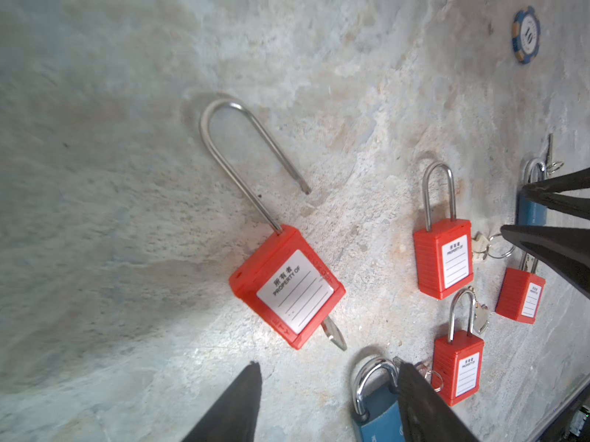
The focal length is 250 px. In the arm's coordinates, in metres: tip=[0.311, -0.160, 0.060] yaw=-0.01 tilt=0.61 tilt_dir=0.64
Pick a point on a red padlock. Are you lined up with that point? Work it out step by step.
Red padlock: pixel (287, 283)
Spot straight below the gripper: (295, 337)
Error right in the image ≈ -0.003 m
Error up in the image ≈ 0.027 m
Image right, in the arm's axes = (cos(yaw), sin(yaw)) = (cos(-0.01), sin(-0.01)) = (1.000, -0.010)
Image up, in the arm's axes = (-sin(yaw), cos(yaw)) = (0.010, 1.000)
Move = error right * image right + error up * image up = -0.003 * (1.000, -0.010) + 0.027 * (0.010, 1.000) = (-0.003, 0.027) m
New position = tip + move = (0.311, -0.160) + (-0.003, 0.027) = (0.308, -0.133) m
Distance to move = sqrt((-0.003)^2 + 0.027^2) = 0.027 m
Lined up (within 0.02 m)? 0.027 >= 0.02, so no
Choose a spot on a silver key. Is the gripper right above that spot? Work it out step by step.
Silver key: pixel (335, 336)
Spot straight below the gripper: (295, 337)
Error right in the image ≈ 0.034 m
Error up in the image ≈ -0.017 m
Image right, in the arm's axes = (cos(yaw), sin(yaw)) = (cos(-0.01), sin(-0.01)) = (1.000, -0.010)
Image up, in the arm's axes = (-sin(yaw), cos(yaw)) = (0.010, 1.000)
Move = error right * image right + error up * image up = 0.034 * (1.000, -0.010) + (-0.017) * (0.010, 1.000) = (0.034, -0.017) m
New position = tip + move = (0.311, -0.160) + (0.034, -0.017) = (0.345, -0.177) m
Distance to move = sqrt(0.034^2 + (-0.017)^2) = 0.038 m
Lined up (within 0.02 m)? 0.038 >= 0.02, so no
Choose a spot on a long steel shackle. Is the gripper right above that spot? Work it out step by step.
Long steel shackle: pixel (226, 165)
Spot straight below the gripper: (295, 337)
Error right in the image ≈ -0.027 m
Error up in the image ≈ 0.078 m
Image right, in the arm's axes = (cos(yaw), sin(yaw)) = (cos(-0.01), sin(-0.01)) = (1.000, -0.010)
Image up, in the arm's axes = (-sin(yaw), cos(yaw)) = (0.010, 1.000)
Move = error right * image right + error up * image up = -0.027 * (1.000, -0.010) + 0.078 * (0.010, 1.000) = (-0.026, 0.078) m
New position = tip + move = (0.311, -0.160) + (-0.026, 0.078) = (0.285, -0.082) m
Distance to move = sqrt((-0.026)^2 + 0.078^2) = 0.082 m
Lined up (within 0.02 m)? 0.082 >= 0.02, so no
